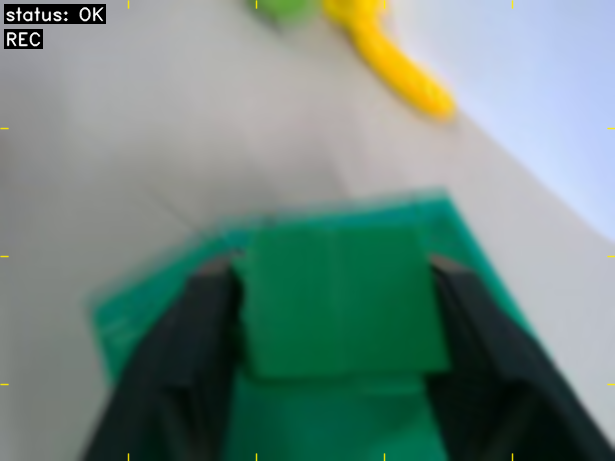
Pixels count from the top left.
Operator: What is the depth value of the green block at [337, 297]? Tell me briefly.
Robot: About 2.9 inches from the camera.
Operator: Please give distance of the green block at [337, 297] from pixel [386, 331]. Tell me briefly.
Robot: approx 0.4 inches
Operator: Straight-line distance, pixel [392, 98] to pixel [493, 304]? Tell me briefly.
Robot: About 12.1 inches apart.
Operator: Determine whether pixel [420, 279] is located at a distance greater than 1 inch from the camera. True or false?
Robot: True.
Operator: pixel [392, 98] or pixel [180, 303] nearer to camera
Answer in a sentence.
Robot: Pixel [180, 303] is closer.
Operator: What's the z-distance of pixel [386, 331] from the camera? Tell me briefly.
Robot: Roughly 2.8 inches from the viewpoint.
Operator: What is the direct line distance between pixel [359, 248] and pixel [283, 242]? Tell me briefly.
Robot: Roughly 0.6 inches in a straight line.
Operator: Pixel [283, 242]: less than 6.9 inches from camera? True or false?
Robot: True.
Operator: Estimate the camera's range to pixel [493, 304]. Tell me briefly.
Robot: Somewhere near 2.7 inches.
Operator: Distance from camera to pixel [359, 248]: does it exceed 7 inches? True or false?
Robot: False.
